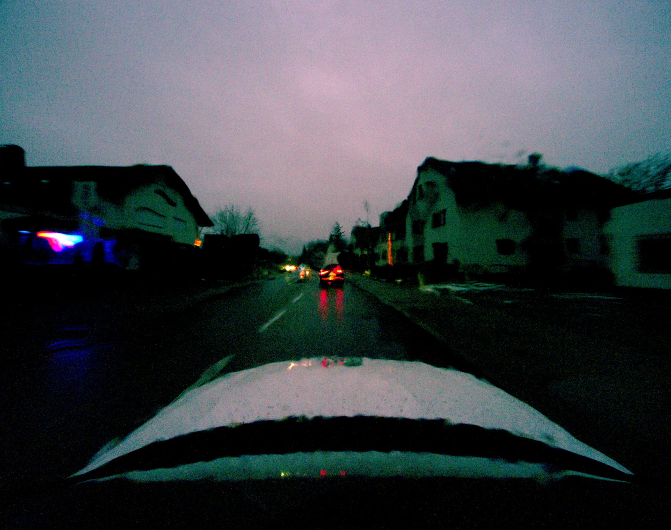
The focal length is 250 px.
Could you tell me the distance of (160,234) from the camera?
940 inches

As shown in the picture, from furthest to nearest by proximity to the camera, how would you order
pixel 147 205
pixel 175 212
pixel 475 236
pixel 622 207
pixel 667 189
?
pixel 175 212 > pixel 147 205 > pixel 475 236 > pixel 622 207 > pixel 667 189

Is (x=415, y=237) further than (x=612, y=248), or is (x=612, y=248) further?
(x=415, y=237)

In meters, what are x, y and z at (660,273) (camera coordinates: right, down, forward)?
(12.22, 0.38, 9.57)

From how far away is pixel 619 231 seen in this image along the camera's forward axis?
35.5 ft

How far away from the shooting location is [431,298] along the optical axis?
32.2ft

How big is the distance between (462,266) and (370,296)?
11.0 metres

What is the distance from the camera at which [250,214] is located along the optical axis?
39246mm

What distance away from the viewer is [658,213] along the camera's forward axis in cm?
962

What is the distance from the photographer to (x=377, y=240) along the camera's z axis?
141 feet

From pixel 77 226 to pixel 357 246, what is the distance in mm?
49159

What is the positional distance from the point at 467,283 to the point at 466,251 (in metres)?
5.98

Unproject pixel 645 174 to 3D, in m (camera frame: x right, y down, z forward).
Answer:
(12.00, -3.45, 9.86)

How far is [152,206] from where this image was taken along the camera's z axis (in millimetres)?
22944

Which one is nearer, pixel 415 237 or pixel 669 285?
pixel 669 285

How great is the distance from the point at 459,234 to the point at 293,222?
1414cm

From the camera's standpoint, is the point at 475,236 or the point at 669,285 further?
the point at 475,236

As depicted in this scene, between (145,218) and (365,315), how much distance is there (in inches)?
932

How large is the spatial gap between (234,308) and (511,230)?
20.8 m

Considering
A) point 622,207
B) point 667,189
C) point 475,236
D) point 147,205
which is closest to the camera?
point 667,189

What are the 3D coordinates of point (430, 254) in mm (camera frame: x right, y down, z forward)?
(8610, -846, 23864)

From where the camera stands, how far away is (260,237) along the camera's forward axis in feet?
130

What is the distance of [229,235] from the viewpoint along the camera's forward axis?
37982 millimetres
